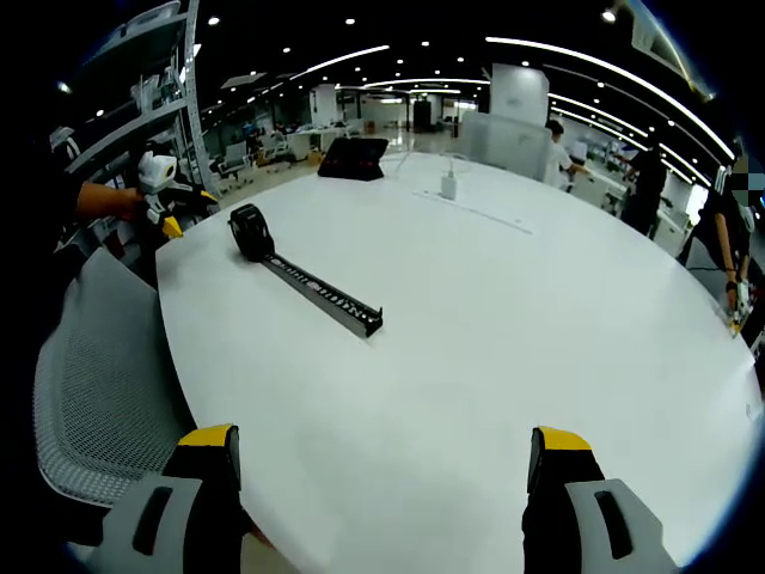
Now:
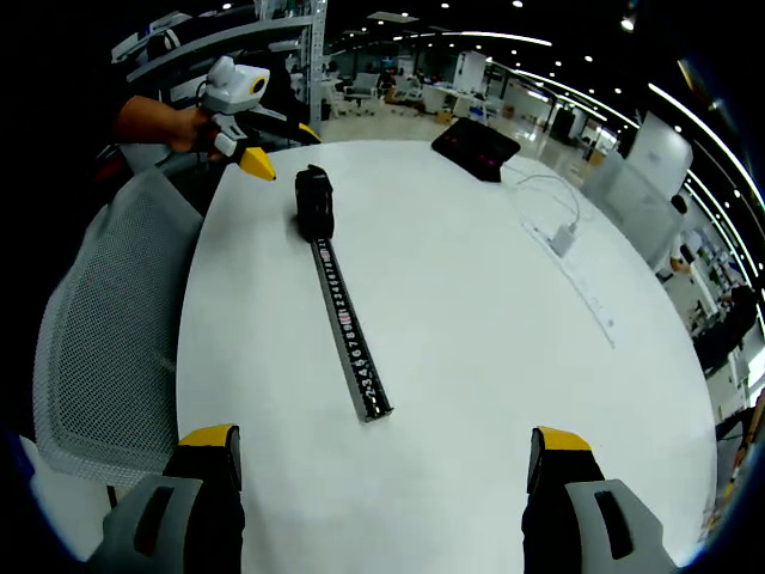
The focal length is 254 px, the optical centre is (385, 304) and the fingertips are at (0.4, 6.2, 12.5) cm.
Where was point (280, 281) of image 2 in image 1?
[247, 291]
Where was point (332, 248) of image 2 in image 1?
[280, 256]
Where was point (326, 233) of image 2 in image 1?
[270, 250]
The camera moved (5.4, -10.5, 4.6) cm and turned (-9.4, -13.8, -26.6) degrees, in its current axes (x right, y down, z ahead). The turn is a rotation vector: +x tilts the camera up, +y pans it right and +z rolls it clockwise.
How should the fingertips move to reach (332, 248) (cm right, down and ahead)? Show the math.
Same point in image 1: (280, 256)
Lens distortion: too large to triangulate
Depth ≈ 31.8 cm
Right of the camera ≈ -6.8 cm
Down from the camera ≈ -7.3 cm
From the fingertips = (right, down, depth) - fingertips = (-6.8, -7.3, 31.8) - (0.4, 6.2, 12.5) = (-7.2, -13.5, 19.3) cm
Between the fingers? no
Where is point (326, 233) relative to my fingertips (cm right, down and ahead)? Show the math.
Same point in image 1: (270, 250)
Lens distortion: too large to triangulate
Depth ≈ 32.4 cm
Right of the camera ≈ -7.8 cm
Down from the camera ≈ -9.5 cm
From the fingertips = (right, down, depth) - fingertips = (-7.8, -9.5, 32.4) - (0.4, 6.2, 12.5) = (-8.2, -15.7, 19.9) cm
Between the fingers? no
